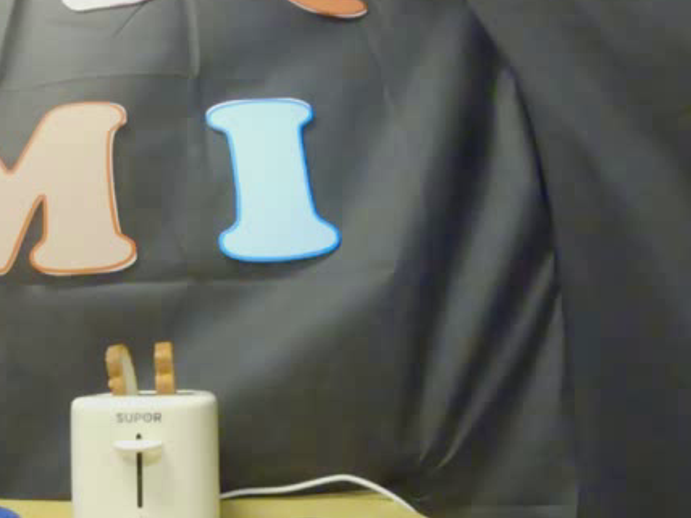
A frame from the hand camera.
If I'm looking through this camera, how far away is the spot at x=171, y=244? Use cm. Tell me briefly.
Somewhere near 77.4 cm.
Work out whether the white toaster at x=144, y=478 or the spot at x=501, y=501 is the more distant one. Answer in a sentence.
The spot at x=501, y=501 is the farther one.
Measure the spot at x=241, y=187 to the white toaster at x=144, y=478, straight line. Use cm. Tell me briefly.
Roughly 55.8 cm.
How far does the spot at x=118, y=378 lie from the point of view of this shot? Use cm. Answer in a sentence.
The depth is 48.1 cm.
Distance to the spot at x=473, y=154 exceeds distance to the spot at x=241, y=187 by how much? Use cm. Tell me briefly.
Approximately 12.7 cm.
Please report the distance between the lens and the spot at x=281, y=226. Use cm. Tell me briefly.
81.5 cm from the camera.
